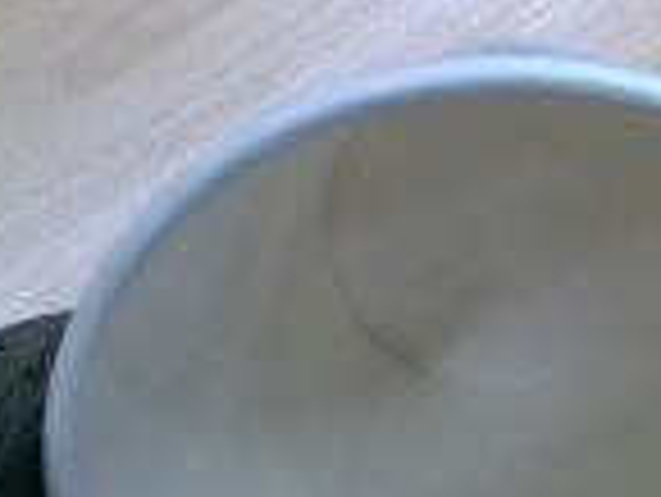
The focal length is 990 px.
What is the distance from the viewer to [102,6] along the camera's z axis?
16.6 centimetres

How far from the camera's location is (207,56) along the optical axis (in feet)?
0.542

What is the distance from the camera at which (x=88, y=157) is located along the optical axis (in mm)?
161

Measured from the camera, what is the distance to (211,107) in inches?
6.44

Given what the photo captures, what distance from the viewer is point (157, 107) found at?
0.163m
